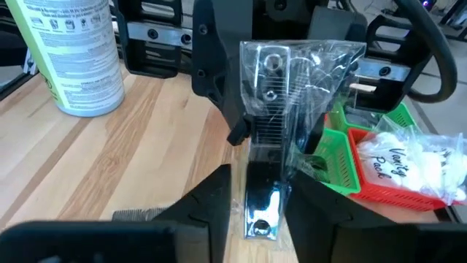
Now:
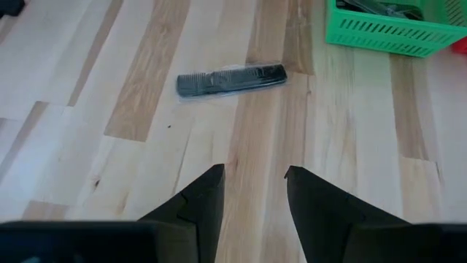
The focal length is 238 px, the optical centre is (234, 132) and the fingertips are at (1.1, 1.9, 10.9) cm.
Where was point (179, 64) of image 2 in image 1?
[118, 200]
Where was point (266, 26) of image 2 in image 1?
[204, 165]
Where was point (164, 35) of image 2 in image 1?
[111, 168]
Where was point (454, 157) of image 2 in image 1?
out of view
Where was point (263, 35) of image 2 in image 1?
[199, 174]
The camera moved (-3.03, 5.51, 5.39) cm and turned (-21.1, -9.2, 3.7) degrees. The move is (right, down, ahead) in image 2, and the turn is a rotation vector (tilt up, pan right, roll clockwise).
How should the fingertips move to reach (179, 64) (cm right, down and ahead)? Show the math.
Match in image 1: (118, 200)
Lens distortion: small
Without the rotation = (118, 200) rotated by (21.1, 9.2, -3.7) degrees = (167, 115)
Disparity in y = 115 − 64 = 51 px
Pixels from centre = 115 − 132 = -17 px
Depth = (focal length × move down − pixels from centre × move ahead) / disparity = (238 × 5.51 − (-17) × 5.39) / 51 = (1311.38 − (-91.63)) / 51 = 1403.01 / 51 = 27.5 cm
Right of the camera = (x − centre x) × depth / focal length = (179 − 234) × 27.5 / 238 = -6.4 cm
Down from the camera = (y − centre y) × depth / focal length = (64 − 132) × 27.5 / 238 = -7.9 cm
From the fingertips = (right, down, depth) − fingertips = (-6.4, -7.9, 27.5) − (1.1, 1.9, 10.9) = (-7.5, -9.8, 16.6) cm
Between the fingers? no
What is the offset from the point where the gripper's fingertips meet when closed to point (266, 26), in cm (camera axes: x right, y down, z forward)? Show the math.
Match in image 1: (204, 165)
Lens distortion: small
Without the rotation = (204, 165) rotated by (21.1, 9.2, -3.7) degrees = (242, 77)
Disparity in y = 77 − 26 = 51 px
Pixels from centre = 77 − 132 = -55 px
Depth = (focal length × move down − pixels from centre × move ahead) / disparity = (238 × 5.51 − (-55) × 5.39) / 51 = (1311.38 − (-296.45)) / 51 = 1607.83 / 51 = 31.5 cm
Right of the camera ≈ 4.4 cm
Down from the camera ≈ -14.1 cm
From the fingertips = (right, down, depth) − fingertips = (4.4, -14.1, 31.5) − (1.1, 1.9, 10.9) = (3.3, -16.0, 20.6) cm
Between the fingers? no
